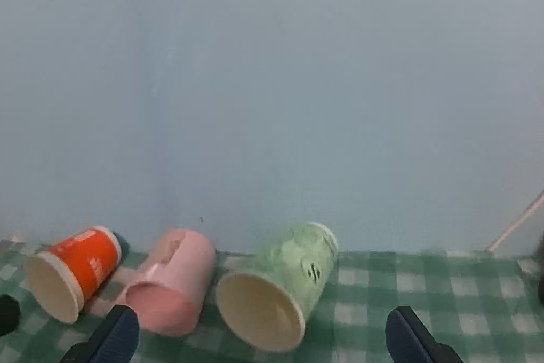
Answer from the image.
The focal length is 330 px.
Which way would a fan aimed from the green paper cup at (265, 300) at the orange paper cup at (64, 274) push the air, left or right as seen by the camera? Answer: left
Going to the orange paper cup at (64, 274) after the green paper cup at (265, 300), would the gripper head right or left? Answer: left
